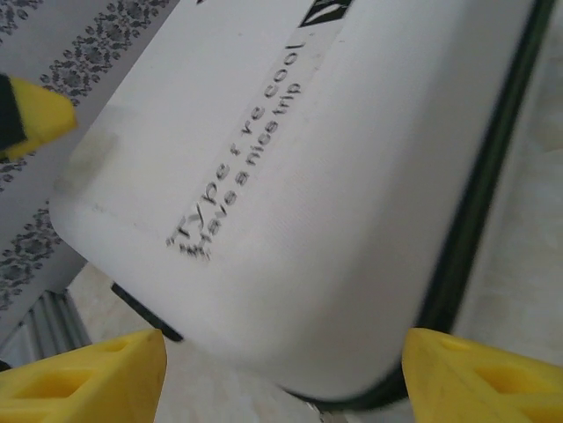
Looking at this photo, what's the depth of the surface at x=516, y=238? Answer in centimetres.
26.9 centimetres
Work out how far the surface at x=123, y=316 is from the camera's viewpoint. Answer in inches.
19.6 inches
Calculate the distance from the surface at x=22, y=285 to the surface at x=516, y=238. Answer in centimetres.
79.9 centimetres
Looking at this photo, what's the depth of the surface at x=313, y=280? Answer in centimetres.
12.0 centimetres
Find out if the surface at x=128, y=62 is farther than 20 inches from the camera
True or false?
true
